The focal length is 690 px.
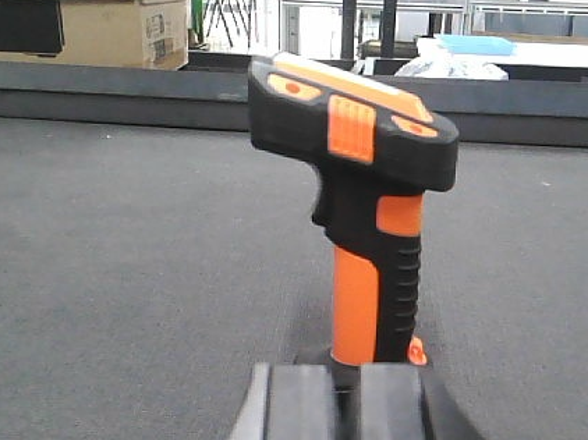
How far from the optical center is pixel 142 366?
1.375ft

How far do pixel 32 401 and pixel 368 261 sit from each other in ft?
0.665

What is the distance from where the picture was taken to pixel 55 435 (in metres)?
0.362

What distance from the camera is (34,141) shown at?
892 millimetres

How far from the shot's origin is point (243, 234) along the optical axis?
617 millimetres

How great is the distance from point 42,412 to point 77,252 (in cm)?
22.0

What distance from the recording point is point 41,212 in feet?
2.183

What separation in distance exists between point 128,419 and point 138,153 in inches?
20.77

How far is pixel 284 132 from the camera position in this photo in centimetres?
30.2

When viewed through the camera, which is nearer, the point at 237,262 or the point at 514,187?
the point at 237,262

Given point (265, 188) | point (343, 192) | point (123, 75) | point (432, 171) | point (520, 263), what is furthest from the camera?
point (123, 75)

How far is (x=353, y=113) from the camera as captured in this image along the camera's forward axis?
300mm

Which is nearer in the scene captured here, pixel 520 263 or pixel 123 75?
pixel 520 263

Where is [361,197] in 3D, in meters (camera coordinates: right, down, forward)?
(0.032, -0.011, 0.326)

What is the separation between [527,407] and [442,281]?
0.160m

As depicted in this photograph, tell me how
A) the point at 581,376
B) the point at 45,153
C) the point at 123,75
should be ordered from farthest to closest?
1. the point at 123,75
2. the point at 45,153
3. the point at 581,376

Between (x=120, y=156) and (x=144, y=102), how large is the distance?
0.161 meters

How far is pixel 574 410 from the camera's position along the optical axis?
37.2 centimetres

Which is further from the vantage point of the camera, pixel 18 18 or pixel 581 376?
pixel 18 18

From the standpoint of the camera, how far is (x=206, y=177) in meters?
0.768

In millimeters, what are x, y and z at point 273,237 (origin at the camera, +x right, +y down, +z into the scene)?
(-18, 16, 609)

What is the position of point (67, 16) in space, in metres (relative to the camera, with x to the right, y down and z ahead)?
(-0.311, -0.283, 0.987)

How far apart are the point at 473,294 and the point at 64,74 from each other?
0.695 m
